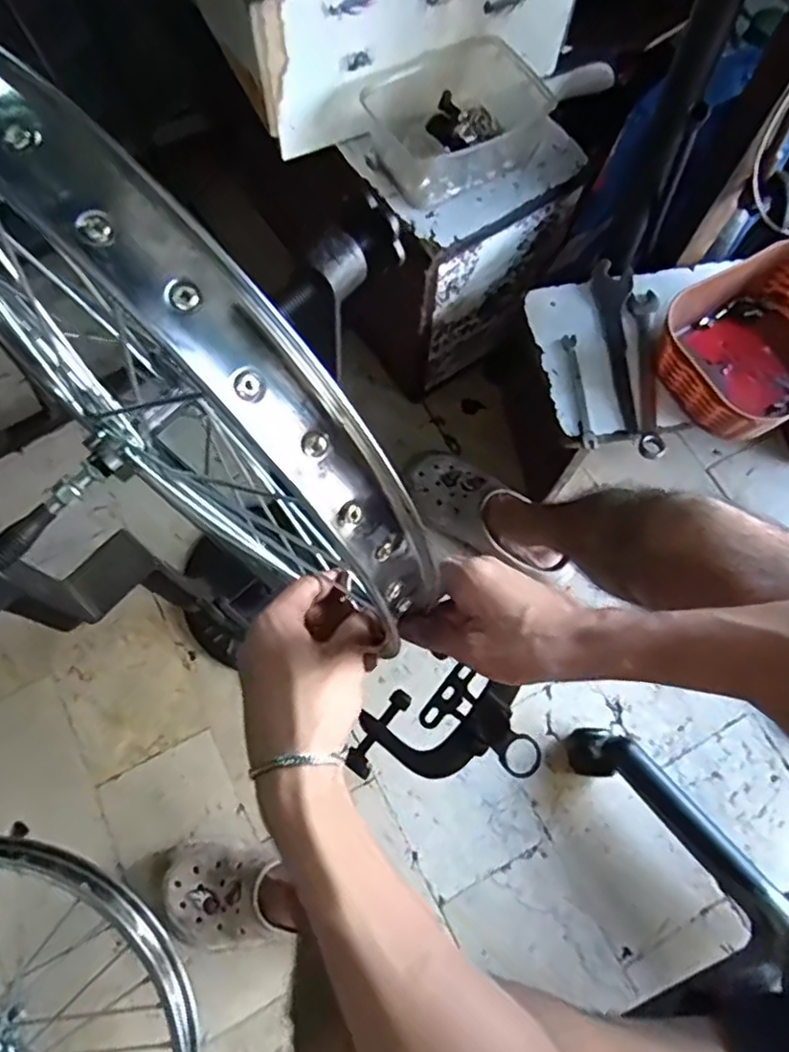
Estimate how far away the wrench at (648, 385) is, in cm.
68.3
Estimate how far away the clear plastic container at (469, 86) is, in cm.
67.9
